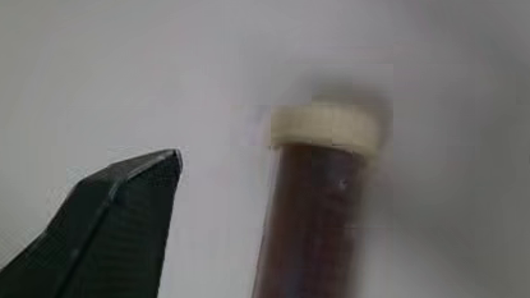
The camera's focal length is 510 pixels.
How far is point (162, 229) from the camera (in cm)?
9.3
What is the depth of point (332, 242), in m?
0.15
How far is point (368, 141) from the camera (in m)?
0.16
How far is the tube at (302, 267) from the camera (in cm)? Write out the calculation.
Real span ≈ 3.0 cm
Endpoints: (257, 261), (353, 274)
Span in the image = √((353 − 257)² + (274 − 261)²) = 97 px
Distance from the camera = focal length × real span / span in the image = 510 × 3.0 / 97 = 15.8 cm
